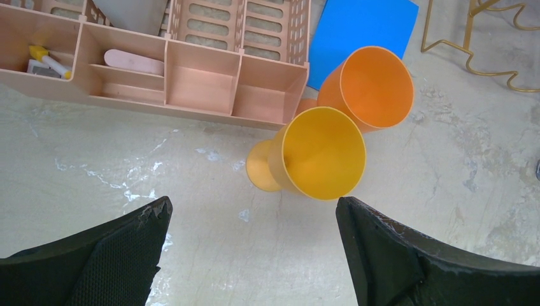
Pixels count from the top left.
<question>How far is it, along the gripper's heading, from the fingertips to the blue board located at 360,22 (centimetres)?</question>
<answer>about 38.7 cm</answer>
<question>Distance, please: fingertips to the peach slotted organizer located at 220,72. Use centimetres.</question>
<answer>about 25.9 cm</answer>
<question>Left or right of the claw is the blue board located at 360,22?</question>
<answer>right</answer>
